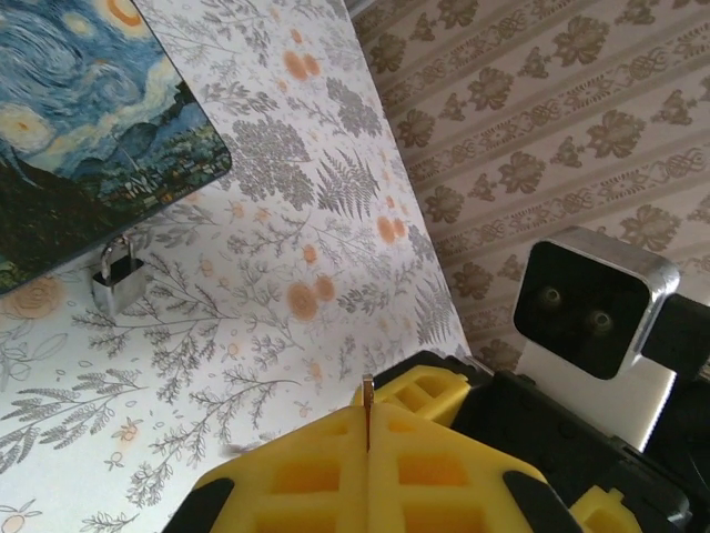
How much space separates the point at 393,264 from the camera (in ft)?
1.925

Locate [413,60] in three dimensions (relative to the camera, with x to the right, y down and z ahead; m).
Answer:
(0.093, -0.352, 0.733)

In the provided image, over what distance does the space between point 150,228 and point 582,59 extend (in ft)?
2.015

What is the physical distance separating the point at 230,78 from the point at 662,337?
1.399ft

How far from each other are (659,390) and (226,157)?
0.876ft

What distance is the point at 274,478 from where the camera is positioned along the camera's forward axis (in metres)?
0.067

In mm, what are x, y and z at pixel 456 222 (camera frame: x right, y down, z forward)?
(169, -77, 746)

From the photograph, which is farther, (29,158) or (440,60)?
(440,60)

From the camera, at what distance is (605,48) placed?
59.1cm

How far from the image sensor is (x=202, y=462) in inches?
11.55

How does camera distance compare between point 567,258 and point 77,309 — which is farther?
point 77,309

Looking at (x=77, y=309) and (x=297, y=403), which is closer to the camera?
(x=77, y=309)

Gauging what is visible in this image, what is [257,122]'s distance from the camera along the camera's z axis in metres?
0.445

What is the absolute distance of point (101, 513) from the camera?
0.238 meters

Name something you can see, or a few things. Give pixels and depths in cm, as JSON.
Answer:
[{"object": "blue box", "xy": [90, 123], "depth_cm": 21.9}, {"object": "padlock", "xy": [117, 279], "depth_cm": 25.5}]

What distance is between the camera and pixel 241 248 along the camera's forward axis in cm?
37.8

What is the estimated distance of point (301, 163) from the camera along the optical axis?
48.6 centimetres

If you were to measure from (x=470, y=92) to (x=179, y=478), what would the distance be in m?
0.660
